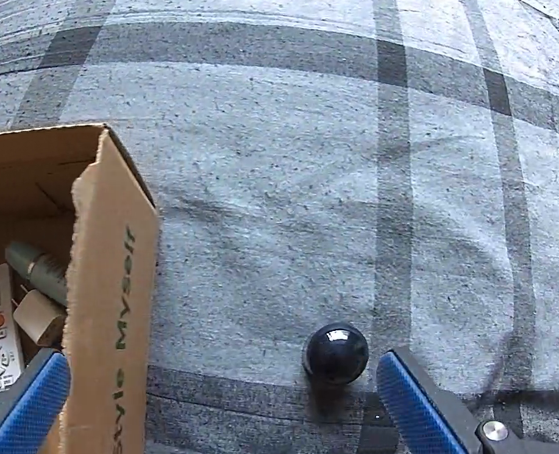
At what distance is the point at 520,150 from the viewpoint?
298mm

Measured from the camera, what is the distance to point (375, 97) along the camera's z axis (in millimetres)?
301

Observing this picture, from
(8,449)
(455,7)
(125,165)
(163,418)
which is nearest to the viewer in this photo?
(8,449)

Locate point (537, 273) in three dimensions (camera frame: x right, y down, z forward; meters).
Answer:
(0.221, 0.036, 0.261)

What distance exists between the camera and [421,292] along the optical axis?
25.4 centimetres

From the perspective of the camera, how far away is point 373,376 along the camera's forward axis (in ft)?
0.772

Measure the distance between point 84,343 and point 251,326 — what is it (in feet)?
0.408

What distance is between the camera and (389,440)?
0.726 feet

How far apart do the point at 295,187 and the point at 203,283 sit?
94 millimetres

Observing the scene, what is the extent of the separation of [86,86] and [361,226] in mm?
264

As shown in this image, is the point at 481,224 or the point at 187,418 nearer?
the point at 187,418

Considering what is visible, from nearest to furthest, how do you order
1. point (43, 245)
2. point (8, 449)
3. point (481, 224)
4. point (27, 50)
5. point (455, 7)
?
point (8, 449)
point (43, 245)
point (481, 224)
point (27, 50)
point (455, 7)

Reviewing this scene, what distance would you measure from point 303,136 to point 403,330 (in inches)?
6.33

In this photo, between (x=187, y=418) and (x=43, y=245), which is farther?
(x=43, y=245)

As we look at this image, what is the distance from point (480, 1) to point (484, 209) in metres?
0.294

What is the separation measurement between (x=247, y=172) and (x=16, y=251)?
0.597 ft

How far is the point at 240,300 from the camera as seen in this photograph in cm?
24.6

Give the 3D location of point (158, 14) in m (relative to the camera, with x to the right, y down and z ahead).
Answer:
(-0.114, -0.215, 0.318)

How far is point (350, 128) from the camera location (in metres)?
0.290

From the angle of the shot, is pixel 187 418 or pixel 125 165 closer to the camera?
pixel 125 165

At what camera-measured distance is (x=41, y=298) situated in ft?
0.699

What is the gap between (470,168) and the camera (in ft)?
0.937

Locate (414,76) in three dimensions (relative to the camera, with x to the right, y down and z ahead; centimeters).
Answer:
(12.7, -13.7, 31.1)
